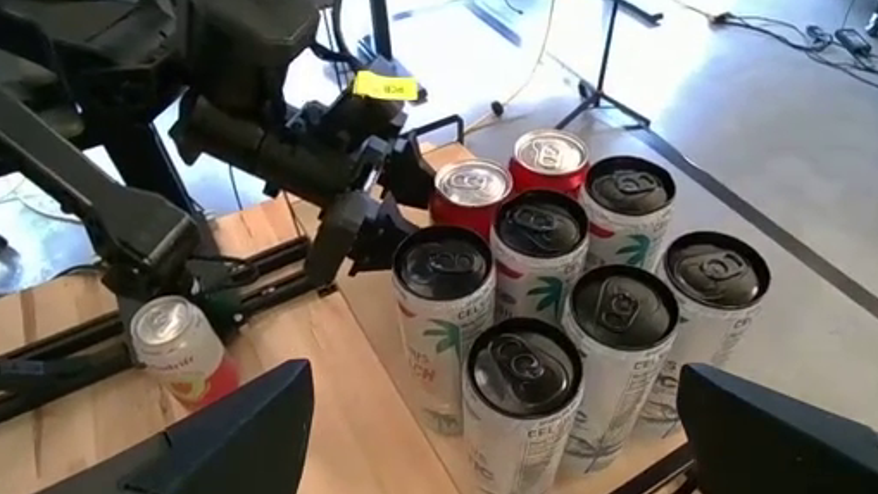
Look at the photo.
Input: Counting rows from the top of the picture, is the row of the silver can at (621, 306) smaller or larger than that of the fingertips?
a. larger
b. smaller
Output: b. smaller
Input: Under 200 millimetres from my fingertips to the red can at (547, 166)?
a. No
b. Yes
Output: a. No
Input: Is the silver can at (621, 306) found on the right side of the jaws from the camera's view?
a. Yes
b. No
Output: a. Yes
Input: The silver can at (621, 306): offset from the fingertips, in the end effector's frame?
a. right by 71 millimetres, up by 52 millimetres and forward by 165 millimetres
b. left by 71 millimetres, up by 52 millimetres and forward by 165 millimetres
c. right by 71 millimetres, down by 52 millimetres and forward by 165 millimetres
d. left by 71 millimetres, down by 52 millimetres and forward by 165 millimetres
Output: c. right by 71 millimetres, down by 52 millimetres and forward by 165 millimetres
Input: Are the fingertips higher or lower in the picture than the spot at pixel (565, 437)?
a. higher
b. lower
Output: a. higher
